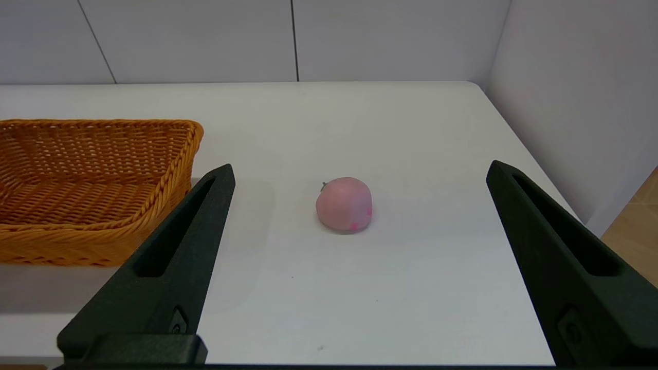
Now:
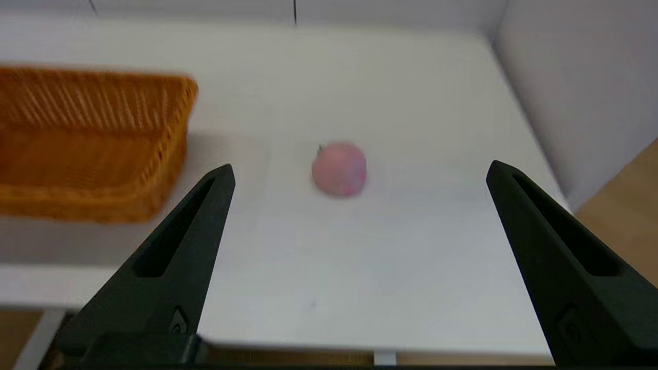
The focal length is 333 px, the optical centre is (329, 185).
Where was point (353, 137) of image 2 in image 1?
[358, 176]
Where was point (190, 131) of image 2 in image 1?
[195, 176]
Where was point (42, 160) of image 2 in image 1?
[47, 207]
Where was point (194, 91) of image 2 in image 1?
[200, 134]
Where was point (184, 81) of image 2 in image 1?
[190, 124]
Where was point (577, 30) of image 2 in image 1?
[567, 64]
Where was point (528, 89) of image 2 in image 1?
[529, 125]
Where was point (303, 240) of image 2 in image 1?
[307, 278]
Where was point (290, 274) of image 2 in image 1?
[293, 314]
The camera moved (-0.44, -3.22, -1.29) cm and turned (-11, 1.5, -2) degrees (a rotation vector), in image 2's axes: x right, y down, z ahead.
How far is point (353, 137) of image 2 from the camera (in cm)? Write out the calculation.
Same point in image 1: (358, 176)
Lens distortion: small
Without the rotation = (358, 176) rotated by (11, -1.5, 2) degrees = (351, 112)
Parallax in y = 112 − 137 = -25 px
Pixels from centre = 112 − 185 = -73 px
Depth = (focal length × move down − pixels from centre × move ahead) ÷ parallax = (333 × (-3.22) − (-73) × (-1.29)) ÷ (-25) = (-1072.26 − 94.17) ÷ (-25) = -1166.43 ÷ (-25) = 46.7 cm
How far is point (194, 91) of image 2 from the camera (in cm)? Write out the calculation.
Same point in image 1: (200, 134)
Lens distortion: small
Without the rotation = (200, 134) rotated by (11, -1.5, 2) degrees = (186, 60)
Parallax in y = 60 − 91 = -31 px
Pixels from centre = 60 − 185 = -125 px
Depth = (focal length × move down − pixels from centre × move ahead) ÷ parallax = (333 × (-3.22) − (-125) × (-1.29)) ÷ (-31) = (-1072.26 − 161.25) ÷ (-31) = -1233.51 ÷ (-31) = 39.8 cm
